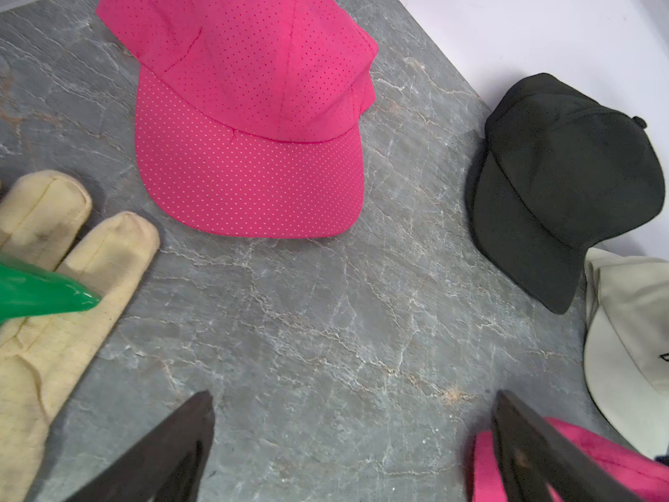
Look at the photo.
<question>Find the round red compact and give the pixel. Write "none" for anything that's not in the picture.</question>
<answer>none</answer>
<question>As seen in the photo, which lies farther from the camera: the spot at pixel (241, 336) or the spot at pixel (591, 152)?</question>
<answer>The spot at pixel (591, 152).</answer>
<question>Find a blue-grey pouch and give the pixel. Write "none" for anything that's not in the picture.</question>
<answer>none</answer>
<question>Find a cream work glove and give the pixel. Write "none" for anything that's not in the picture.</question>
<answer>(83, 354)</answer>
<question>how far the cream cap near (657, 330) from the spot at pixel (302, 428)
Round it. Write numbers in words. Write "none" for anything that's not in the picture.</question>
<answer>Forty-three centimetres.</answer>
<question>Depth estimate for the spot at pixel (385, 435), please. Round it. Write numbers in words.</question>
<answer>Twenty-two centimetres.</answer>
